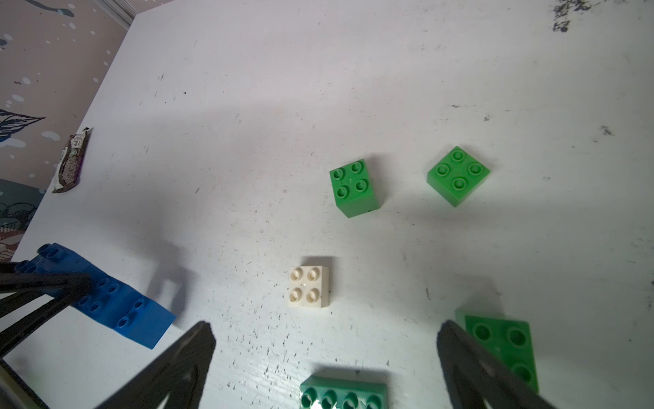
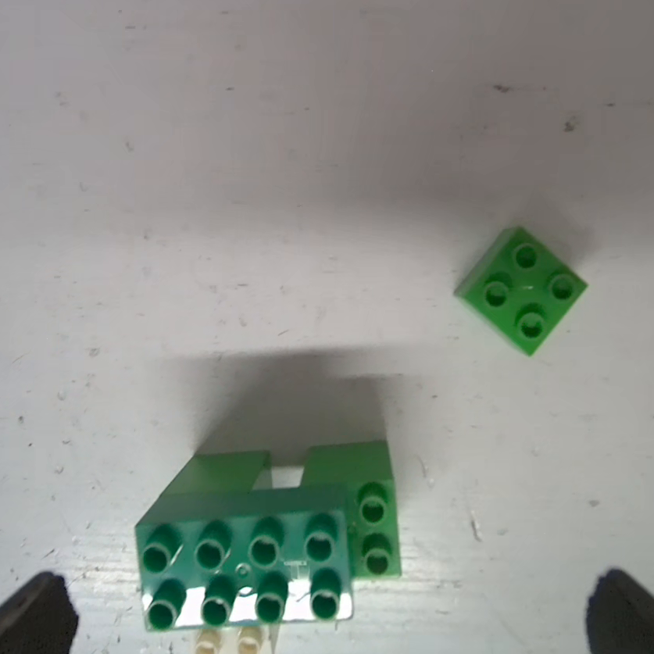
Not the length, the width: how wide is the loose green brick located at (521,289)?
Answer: approximately 3.5 centimeters
